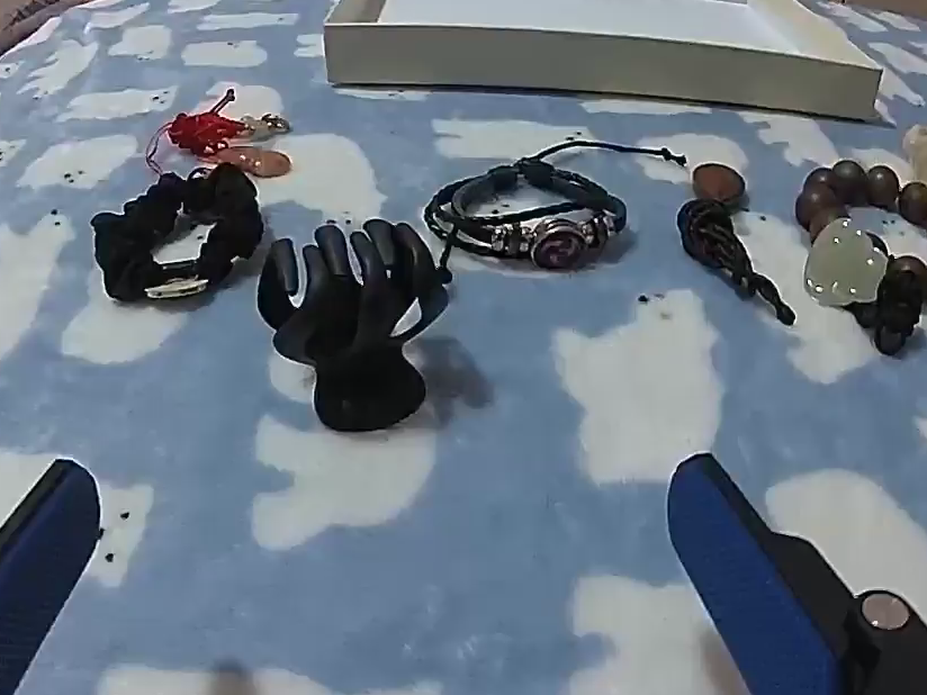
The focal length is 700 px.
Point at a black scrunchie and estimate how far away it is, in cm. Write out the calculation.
Position in the image: (219, 197)
Opposite edges: (94, 248), (261, 220)
Size in the image = √((261 − 94)² + (248 − 220)²) = 169 px
True size ≈ 6.2 cm
Depth = focal length × true size / size in the image = 700 × 6.2 / 169 = 25.7 cm
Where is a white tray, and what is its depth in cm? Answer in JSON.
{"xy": [545, 34], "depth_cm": 34.1}
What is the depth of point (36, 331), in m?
0.220
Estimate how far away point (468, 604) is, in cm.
14.0
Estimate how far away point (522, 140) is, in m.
0.313
